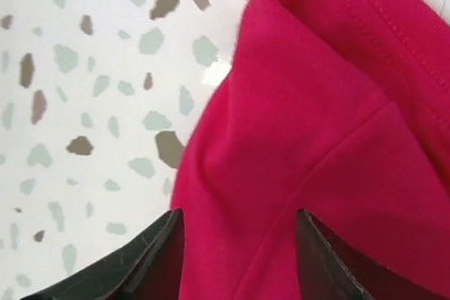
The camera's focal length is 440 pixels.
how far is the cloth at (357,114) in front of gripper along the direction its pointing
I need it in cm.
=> 3.3 centimetres
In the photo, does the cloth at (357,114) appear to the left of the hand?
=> Nope
